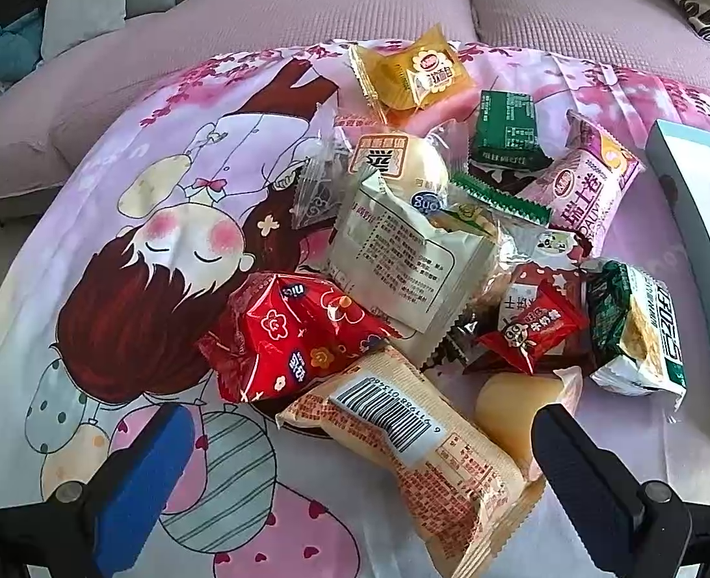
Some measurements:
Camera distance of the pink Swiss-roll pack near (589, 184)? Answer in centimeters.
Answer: ~18.8cm
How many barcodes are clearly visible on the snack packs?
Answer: One
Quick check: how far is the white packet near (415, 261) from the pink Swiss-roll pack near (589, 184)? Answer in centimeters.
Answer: ~11.6cm
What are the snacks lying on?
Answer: They are lying on a pastel cloth printed with cartoon figures and balloons.
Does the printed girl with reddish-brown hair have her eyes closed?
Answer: Yes, they are closed
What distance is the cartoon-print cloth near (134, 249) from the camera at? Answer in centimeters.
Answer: ~24.7cm
